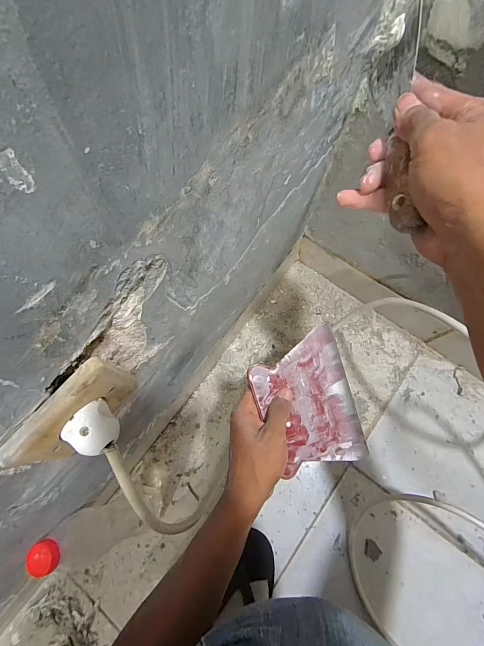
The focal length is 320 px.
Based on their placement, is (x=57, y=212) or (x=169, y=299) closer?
(x=57, y=212)

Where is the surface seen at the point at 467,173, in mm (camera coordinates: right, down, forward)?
(127, -84, 189)

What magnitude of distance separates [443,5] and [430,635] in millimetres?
719

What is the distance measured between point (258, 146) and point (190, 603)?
0.404 m

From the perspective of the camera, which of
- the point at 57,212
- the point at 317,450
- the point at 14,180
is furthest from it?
the point at 317,450

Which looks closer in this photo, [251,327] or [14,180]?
[14,180]

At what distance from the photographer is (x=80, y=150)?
0.381 ft

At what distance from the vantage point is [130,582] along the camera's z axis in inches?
18.98

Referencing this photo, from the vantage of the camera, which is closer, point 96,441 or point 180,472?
point 96,441

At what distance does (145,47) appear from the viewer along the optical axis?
0.114 m

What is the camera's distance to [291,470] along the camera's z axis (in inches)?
14.91

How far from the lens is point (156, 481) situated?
21.01 inches

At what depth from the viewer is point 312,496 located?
1.724 feet

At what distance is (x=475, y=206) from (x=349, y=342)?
438 mm

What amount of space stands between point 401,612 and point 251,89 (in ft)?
2.151

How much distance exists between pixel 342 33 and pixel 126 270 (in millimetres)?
222

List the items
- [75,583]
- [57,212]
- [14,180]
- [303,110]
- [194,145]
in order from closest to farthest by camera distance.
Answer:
[14,180], [57,212], [194,145], [303,110], [75,583]

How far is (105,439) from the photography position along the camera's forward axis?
0.215 metres

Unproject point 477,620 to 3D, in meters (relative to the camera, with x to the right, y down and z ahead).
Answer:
(0.338, 0.428, 0.473)

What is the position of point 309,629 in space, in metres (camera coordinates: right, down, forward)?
(0.036, 0.164, 0.173)

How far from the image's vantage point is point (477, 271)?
199 mm

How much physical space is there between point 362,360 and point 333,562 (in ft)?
1.054

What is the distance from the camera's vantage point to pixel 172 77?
0.431 ft
